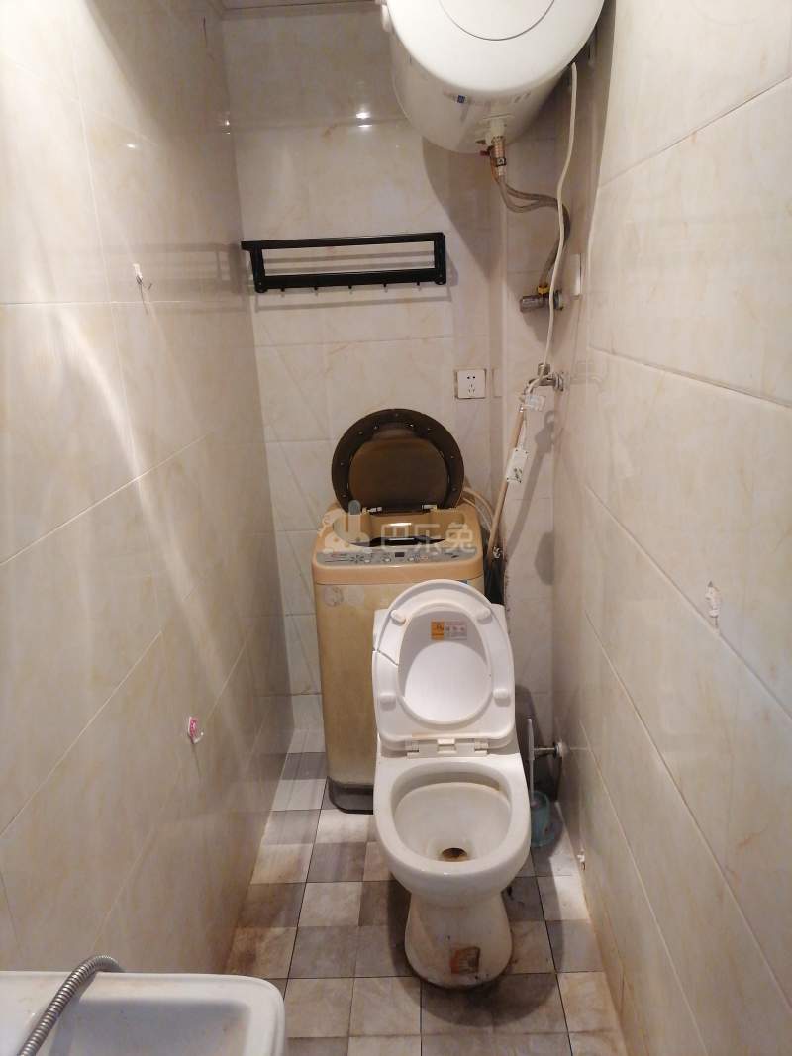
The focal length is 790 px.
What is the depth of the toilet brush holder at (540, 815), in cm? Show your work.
Opposite edges: (537, 789), (538, 848)
True size ~ 16.2 cm
Size in the image = sqrt((538 - 537)**2 + (848 - 789)**2) = 59 px
Depth = focal length * true size / size in the image = 790 * 16.2 / 59 = 216.9 cm
